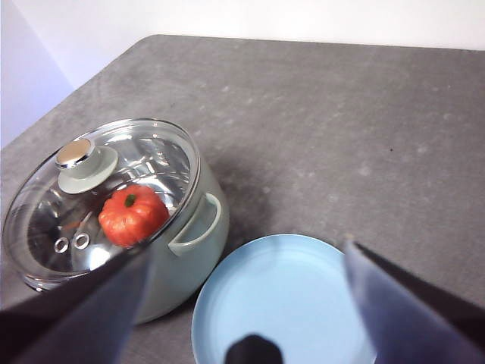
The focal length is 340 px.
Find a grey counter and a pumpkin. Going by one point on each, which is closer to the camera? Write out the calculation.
Grey counter: pixel (364, 120), depth ~ 56.7 cm
Pumpkin: pixel (132, 214), depth ~ 40.6 cm
Comparison: 40.6 < 56.7
Closer to the camera: pumpkin
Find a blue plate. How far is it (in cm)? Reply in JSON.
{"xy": [296, 295], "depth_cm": 40.1}
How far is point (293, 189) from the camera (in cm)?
50.8
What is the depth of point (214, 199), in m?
0.371
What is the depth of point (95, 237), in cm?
45.4
